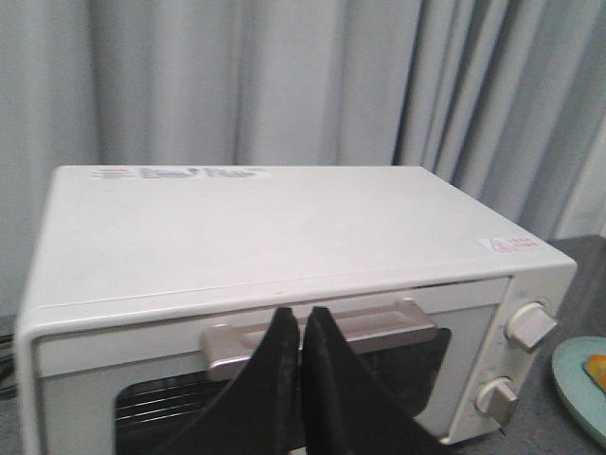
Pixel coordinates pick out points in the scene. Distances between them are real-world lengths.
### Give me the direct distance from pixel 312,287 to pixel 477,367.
17.2 cm.

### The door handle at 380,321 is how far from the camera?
26.6 cm.

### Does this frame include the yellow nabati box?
No.

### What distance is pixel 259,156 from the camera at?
56.5 cm.

